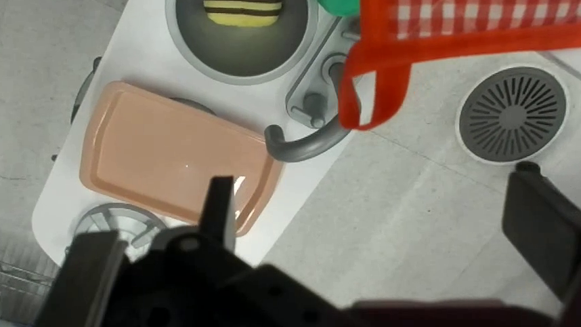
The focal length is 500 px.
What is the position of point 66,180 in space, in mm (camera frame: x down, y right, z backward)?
(21, -283, -623)

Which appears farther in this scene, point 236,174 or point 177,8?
point 236,174

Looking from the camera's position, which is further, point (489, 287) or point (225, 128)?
point (489, 287)

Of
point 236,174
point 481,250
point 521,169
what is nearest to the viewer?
point 236,174

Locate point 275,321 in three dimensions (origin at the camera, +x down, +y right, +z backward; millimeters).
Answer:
(26, -2, -84)

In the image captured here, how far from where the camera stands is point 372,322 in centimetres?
8.4

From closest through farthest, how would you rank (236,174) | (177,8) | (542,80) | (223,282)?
(223,282)
(177,8)
(236,174)
(542,80)

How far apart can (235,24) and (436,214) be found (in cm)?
83.4

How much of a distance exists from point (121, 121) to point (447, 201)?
0.865 meters

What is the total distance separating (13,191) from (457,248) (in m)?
1.081

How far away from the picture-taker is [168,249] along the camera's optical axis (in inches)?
4.43

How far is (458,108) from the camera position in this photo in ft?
3.503

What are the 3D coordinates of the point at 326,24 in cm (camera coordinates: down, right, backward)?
(-15.2, 3.9, -53.4)

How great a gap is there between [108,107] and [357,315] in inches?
19.89

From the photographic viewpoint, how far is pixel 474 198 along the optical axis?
119.4 cm

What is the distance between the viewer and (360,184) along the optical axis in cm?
116.3

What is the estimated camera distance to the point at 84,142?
56.5cm

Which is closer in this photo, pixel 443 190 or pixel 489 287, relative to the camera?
pixel 443 190

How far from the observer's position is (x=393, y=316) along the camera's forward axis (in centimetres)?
9.2

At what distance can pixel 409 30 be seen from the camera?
149mm

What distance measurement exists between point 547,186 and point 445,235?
1.160 m

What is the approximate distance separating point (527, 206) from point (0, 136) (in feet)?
3.856

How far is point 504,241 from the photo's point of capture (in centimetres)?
126.7
